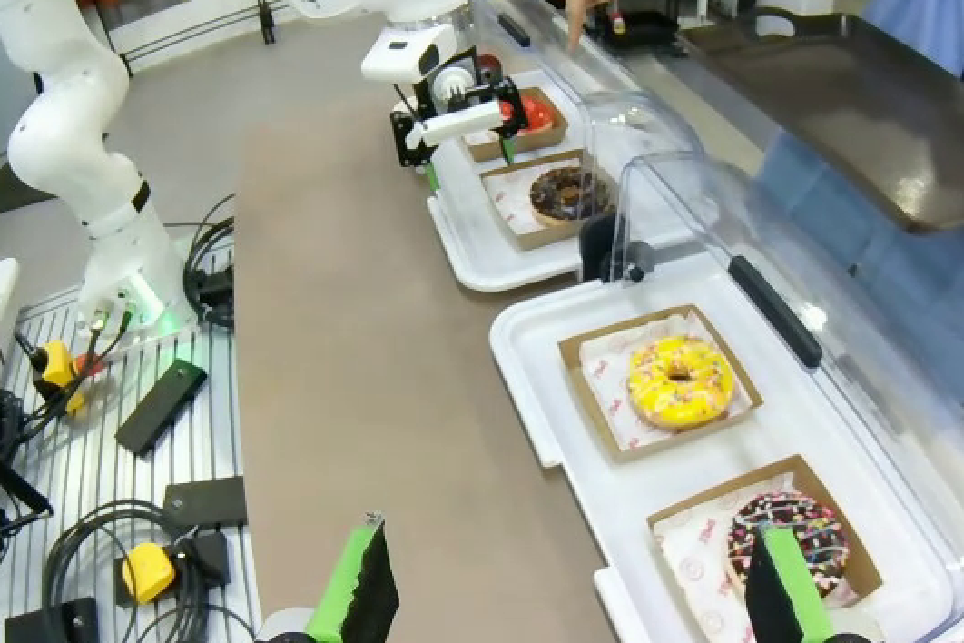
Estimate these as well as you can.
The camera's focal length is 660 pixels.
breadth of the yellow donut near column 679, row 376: 9.0 centimeters
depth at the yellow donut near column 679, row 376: 56.0 centimeters
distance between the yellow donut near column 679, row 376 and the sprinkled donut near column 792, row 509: 15.6 centimeters
